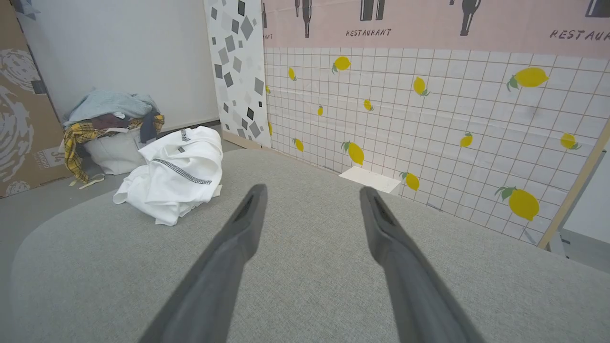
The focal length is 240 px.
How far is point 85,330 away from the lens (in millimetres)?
226

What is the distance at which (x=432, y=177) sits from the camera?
837 mm

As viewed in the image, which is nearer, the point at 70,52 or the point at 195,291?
the point at 195,291

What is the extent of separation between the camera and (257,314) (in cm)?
23.1

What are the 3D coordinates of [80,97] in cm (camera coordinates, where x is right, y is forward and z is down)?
(-133.4, 133.9, -43.5)

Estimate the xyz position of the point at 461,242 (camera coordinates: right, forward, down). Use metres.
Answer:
(0.217, 0.319, 0.100)

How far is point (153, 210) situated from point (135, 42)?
1.655 meters

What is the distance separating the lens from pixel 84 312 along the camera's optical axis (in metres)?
0.242

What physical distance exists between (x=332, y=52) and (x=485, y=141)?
24.61 inches

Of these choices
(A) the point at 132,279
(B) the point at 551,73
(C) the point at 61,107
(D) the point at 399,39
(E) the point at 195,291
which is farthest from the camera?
(C) the point at 61,107

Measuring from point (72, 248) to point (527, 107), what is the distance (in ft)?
3.344

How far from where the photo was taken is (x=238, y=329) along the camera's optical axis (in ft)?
0.716

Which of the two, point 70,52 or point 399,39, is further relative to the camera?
point 70,52

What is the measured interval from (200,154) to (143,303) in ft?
0.697

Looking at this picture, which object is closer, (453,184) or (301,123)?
(453,184)

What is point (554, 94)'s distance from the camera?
0.561 metres

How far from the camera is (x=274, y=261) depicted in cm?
28.7

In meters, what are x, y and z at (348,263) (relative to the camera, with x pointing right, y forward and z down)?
(0.053, 0.283, 0.113)

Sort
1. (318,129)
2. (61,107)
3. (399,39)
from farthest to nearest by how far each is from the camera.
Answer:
(61,107), (318,129), (399,39)

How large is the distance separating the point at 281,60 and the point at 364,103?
479 millimetres

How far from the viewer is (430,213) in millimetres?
388

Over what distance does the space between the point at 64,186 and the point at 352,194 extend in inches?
61.53

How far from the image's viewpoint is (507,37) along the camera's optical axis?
587 millimetres
